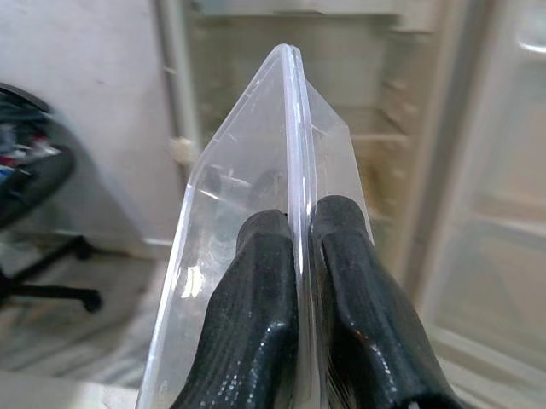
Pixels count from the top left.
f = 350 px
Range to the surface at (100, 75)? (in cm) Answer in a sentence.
The distance from the camera to the surface at (100, 75) is 95.6 centimetres.
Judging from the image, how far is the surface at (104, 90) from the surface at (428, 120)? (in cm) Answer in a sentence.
The distance separating the surface at (104, 90) and the surface at (428, 120) is roughly 88.1 centimetres.
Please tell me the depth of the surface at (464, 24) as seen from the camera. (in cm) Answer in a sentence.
The surface at (464, 24) is at a depth of 41.4 centimetres.
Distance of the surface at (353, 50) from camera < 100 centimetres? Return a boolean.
True
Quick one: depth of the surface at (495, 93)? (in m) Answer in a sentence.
Relative to the camera, the surface at (495, 93) sits at a depth of 0.419 metres.
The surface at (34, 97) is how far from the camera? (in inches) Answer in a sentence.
The surface at (34, 97) lies at roughly 39.6 inches from the camera.
